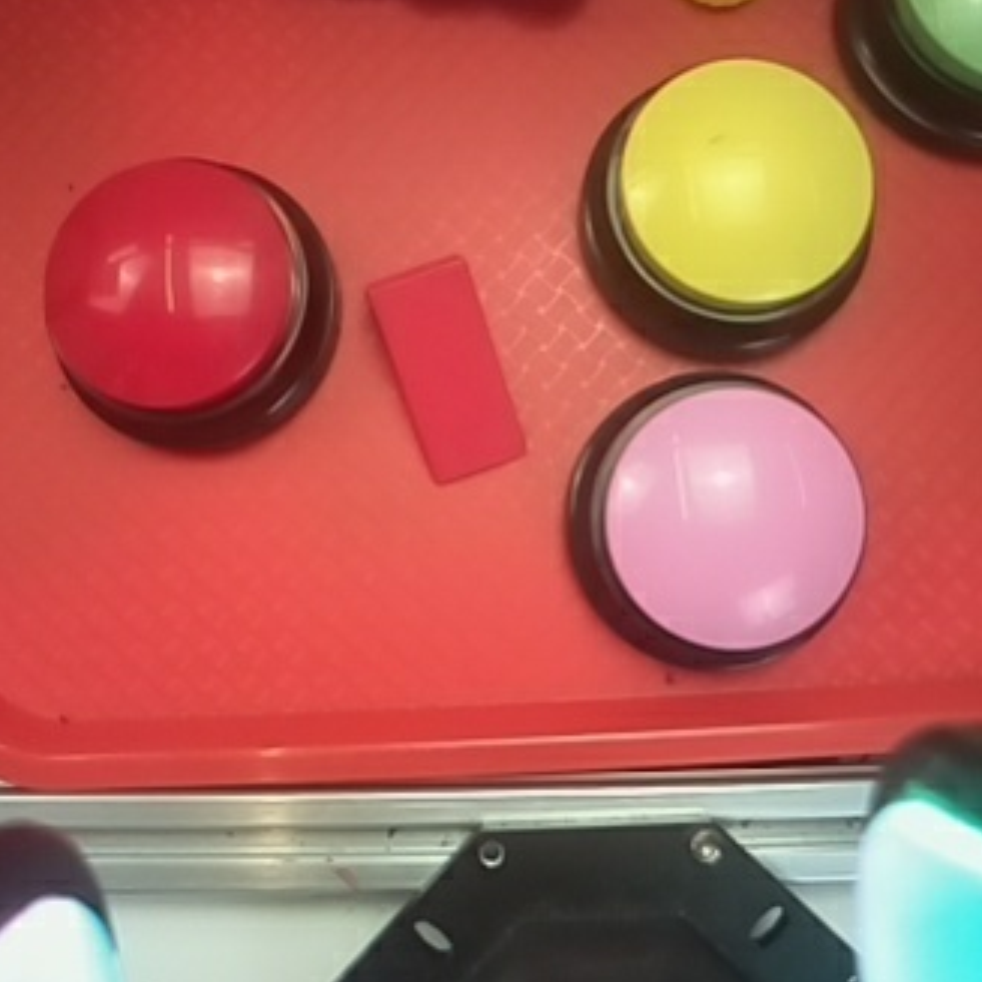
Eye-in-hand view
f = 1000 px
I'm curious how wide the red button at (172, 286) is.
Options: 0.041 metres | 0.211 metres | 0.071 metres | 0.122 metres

0.071 metres

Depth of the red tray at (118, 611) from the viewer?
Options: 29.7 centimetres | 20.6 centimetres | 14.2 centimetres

29.7 centimetres

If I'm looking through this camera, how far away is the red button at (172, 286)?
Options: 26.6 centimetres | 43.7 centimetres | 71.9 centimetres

26.6 centimetres

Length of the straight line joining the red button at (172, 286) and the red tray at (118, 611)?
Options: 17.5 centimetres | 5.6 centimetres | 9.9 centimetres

9.9 centimetres

